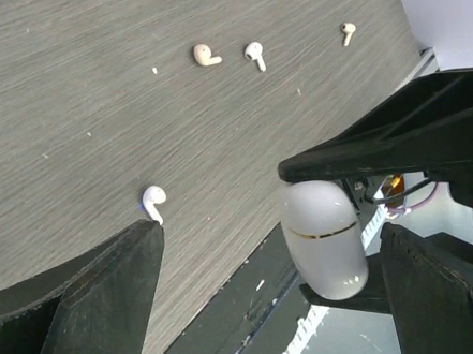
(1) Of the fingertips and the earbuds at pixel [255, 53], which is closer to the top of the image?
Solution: the earbuds at pixel [255, 53]
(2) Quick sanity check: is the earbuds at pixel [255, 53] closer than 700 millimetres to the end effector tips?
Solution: yes
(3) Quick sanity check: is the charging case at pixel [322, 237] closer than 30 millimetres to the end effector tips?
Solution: yes
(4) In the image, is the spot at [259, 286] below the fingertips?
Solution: yes
